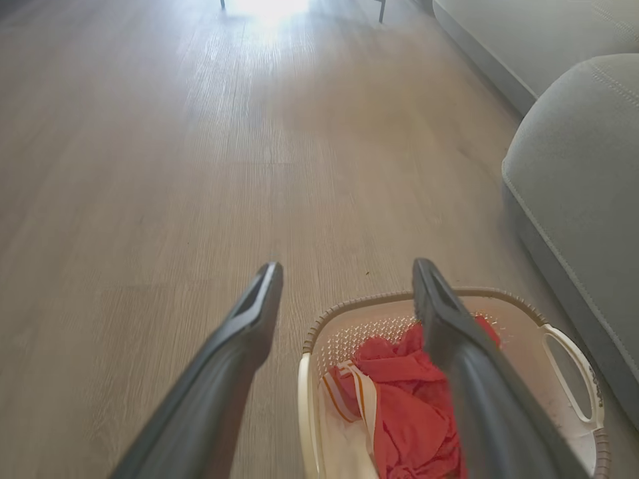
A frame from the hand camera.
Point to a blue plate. not found
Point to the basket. x=530, y=339
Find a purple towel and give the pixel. not in the image
